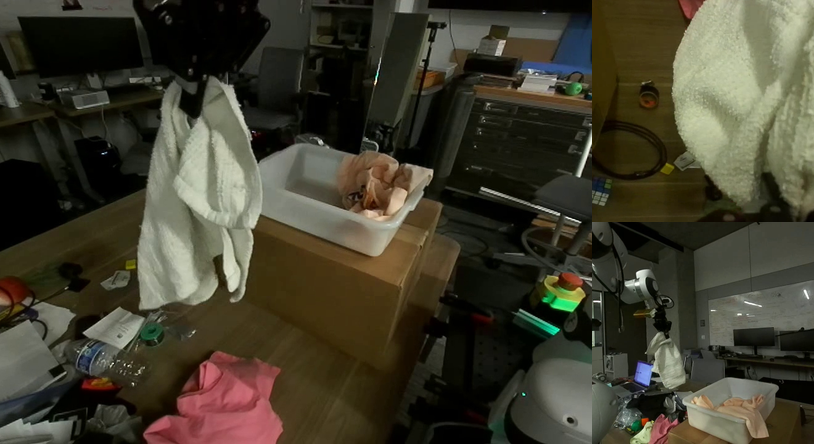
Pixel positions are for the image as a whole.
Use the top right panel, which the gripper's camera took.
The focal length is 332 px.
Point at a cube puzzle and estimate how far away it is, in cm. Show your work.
Position in the image: (598, 191)
Edge pixels: (595, 204), (602, 177)
Apparent size = √((602 − 595)² + (204 − 177)²) = 28 px
Real size ≈ 8.1 cm
Distance = focal length × real size ÷ apparent size = 332 × 8.1 ÷ 28 = 96.0 cm
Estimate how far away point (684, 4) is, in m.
0.65
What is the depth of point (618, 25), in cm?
68.2
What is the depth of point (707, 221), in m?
0.12
